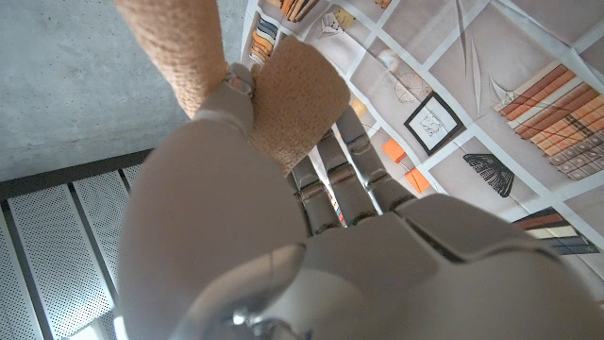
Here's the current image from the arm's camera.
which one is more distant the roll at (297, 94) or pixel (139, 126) pixel (139, 126)
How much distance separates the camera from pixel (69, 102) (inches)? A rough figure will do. 32
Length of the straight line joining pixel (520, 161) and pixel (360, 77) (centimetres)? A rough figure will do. 40
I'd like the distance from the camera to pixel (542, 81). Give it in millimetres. 386
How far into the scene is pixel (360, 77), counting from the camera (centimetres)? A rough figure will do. 60
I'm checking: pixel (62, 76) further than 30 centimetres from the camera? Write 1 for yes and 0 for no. 1
